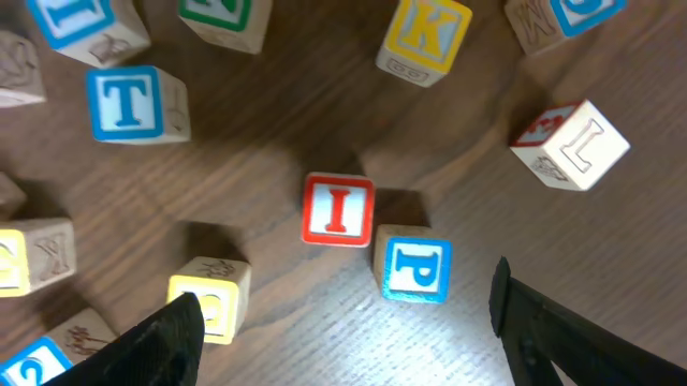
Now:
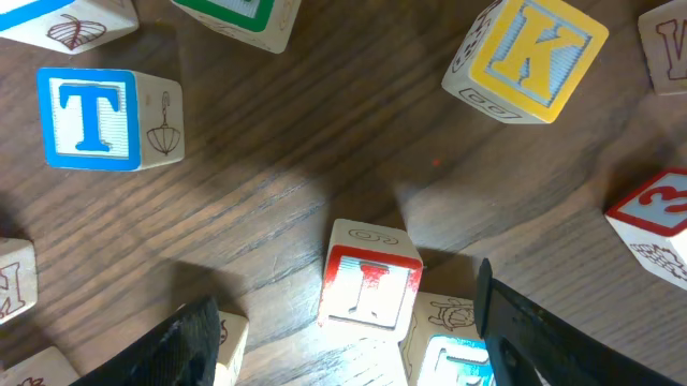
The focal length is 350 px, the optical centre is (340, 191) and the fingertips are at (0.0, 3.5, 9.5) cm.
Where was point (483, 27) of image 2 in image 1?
[394, 17]
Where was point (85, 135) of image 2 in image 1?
[122, 115]
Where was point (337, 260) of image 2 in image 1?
[312, 189]
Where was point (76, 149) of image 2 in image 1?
[116, 126]
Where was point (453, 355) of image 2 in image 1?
[407, 253]
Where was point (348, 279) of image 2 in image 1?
[321, 202]
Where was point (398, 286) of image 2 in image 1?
[359, 203]
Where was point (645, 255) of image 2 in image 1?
[540, 171]
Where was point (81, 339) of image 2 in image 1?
[113, 299]
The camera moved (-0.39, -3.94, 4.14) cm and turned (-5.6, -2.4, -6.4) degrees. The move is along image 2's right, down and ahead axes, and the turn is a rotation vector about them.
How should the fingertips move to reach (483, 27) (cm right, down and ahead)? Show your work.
Same point in image 1: (394, 17)
Lens distortion: small
Without the rotation = (394, 17) rotated by (5.6, 2.4, 6.4) degrees = (435, -21)
Parallax in x = 435 − 483 = -48 px
Pixels from centre = 435 − 340 = 95 px
Depth = (focal length × move right − pixels from centre × move ahead) / parallax = (350 × (-0.39) − 95 × 4.14) / (-48) = (-136.5 − 393.3) / (-48) = -529.8 / (-48) = 11.0 cm
Right of the camera = (x − centre x) × depth / focal length = (483 − 340) × 11.0 / 350 = 4.5 cm
Down from the camera = (y − centre y) × depth / focal length = (27 − 191) × 11.0 / 350 = -5.2 cm
Offset = (right, down, depth) − fingertips = (4.5, -5.2, 11.0) − (0.0, 3.5, 9.5) = (4.5, -8.7, 1.5) cm
Would closing now pinch that exact spot? no
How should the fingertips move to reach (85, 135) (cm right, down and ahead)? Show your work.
Same point in image 1: (122, 115)
Lens distortion: small
Without the rotation = (122, 115) rotated by (5.6, 2.4, 6.4) degrees = (147, 57)
Parallax in y = 57 − 135 = -78 px
Pixels from centre = 57 − 191 = -134 px
Depth = (focal length × move down − pixels from centre × move ahead) / parallax = (350 × (-3.94) − (-134) × 4.14) / (-78) = (-1379 − (-554.76)) / (-78) = -824.24 / (-78) = 10.6 cm
Right of the camera = (x − centre x) × depth / focal length = (85 − 340) × 10.6 / 350 = -7.7 cm
Down from the camera = (y − centre y) × depth / focal length = (135 − 191) × 10.6 / 350 = -1.7 cm
Offset = (right, down, depth) − fingertips = (-7.7, -1.7, 10.6) − (0.0, 3.5, 9.5) = (-7.7, -5.2, 1.1) cm
Would closing now pinch that exact spot? no
